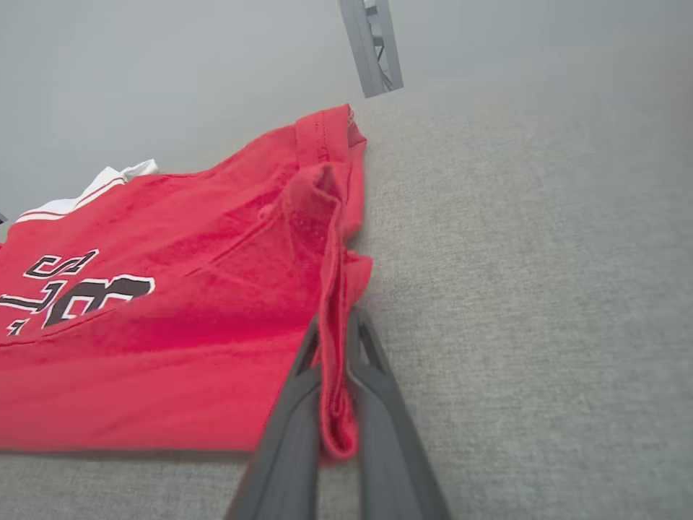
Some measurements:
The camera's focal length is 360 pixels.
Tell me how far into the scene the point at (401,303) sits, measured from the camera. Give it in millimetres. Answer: Depth: 142 millimetres.
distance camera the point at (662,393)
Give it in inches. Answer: It's 3.8 inches away.
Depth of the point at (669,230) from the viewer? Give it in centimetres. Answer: 13.3 centimetres from the camera.
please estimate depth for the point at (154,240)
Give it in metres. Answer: About 0.224 metres.
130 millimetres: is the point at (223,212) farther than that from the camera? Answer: yes
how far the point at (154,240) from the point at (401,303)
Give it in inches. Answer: Around 6.6 inches, point to point.
